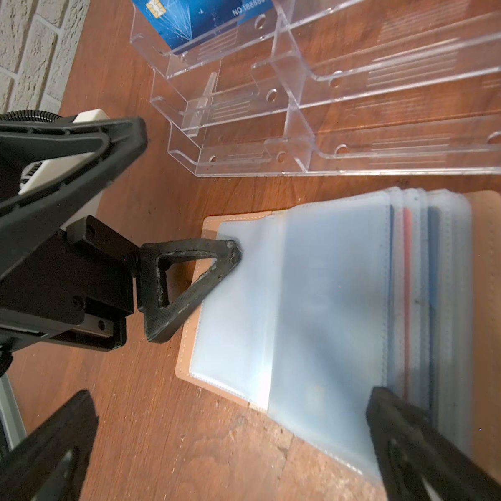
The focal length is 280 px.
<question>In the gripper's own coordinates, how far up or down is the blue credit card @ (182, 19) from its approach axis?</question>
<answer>up by 4.9 inches</answer>
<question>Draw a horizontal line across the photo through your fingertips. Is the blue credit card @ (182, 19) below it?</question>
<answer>no</answer>
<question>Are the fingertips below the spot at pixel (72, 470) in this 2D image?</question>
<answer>no</answer>
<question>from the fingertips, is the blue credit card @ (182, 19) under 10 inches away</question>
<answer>yes</answer>
